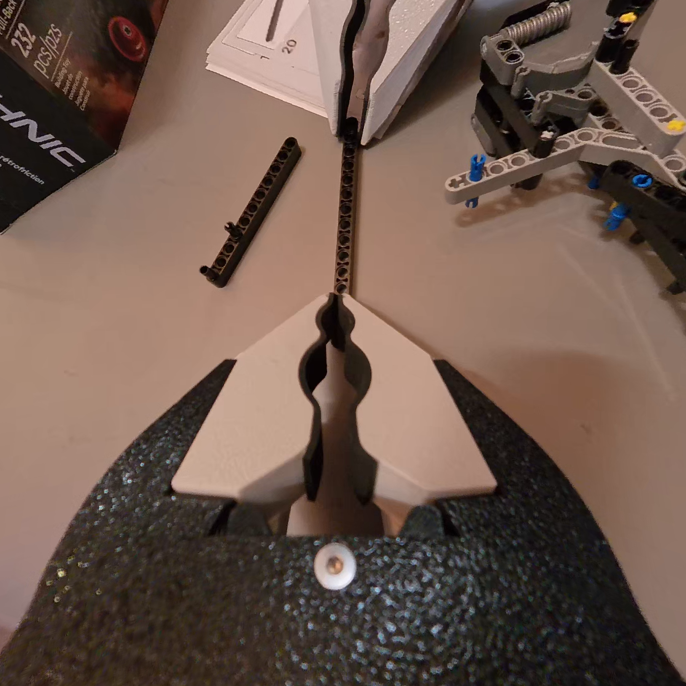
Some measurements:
**Does the spot at pixel (340, 473) appear deeper in the image than the spot at pixel (365, 36)?**
No

**I want to know how far the spot at pixel (34, 188) is from the camera. In metres, please. Leave out the unit.**
0.196

**how far the spot at pixel (34, 188) from the spot at pixel (14, 102)
In metres, please. Leave out the unit.**
0.050

**Which sits further from the lens, the spot at pixel (14, 102) or the spot at pixel (478, 407)?**
spot at pixel (14, 102)

**For the log: distance between the spot at pixel (224, 43) and the spot at pixel (114, 436) in metres? Leave out the unit.**
0.238

